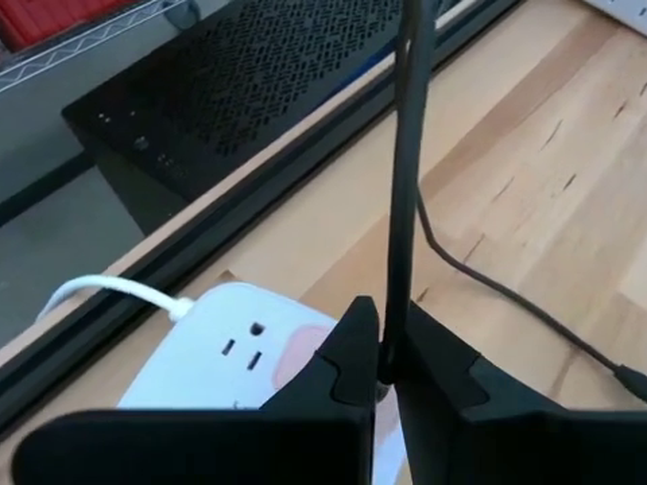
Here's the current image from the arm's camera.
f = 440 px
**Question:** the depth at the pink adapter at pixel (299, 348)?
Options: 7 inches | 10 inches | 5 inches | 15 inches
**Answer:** 7 inches

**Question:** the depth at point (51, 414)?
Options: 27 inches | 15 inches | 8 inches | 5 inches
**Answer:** 8 inches

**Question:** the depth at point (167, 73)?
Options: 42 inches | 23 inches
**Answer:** 23 inches

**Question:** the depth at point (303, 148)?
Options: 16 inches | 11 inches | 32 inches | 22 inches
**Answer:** 11 inches

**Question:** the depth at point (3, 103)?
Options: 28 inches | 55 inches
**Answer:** 55 inches

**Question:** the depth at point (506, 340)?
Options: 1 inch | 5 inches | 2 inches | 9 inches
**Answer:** 9 inches

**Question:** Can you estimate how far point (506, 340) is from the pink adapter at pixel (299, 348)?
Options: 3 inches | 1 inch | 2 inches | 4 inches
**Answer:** 4 inches

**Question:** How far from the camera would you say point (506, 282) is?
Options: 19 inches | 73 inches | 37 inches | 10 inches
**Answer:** 10 inches

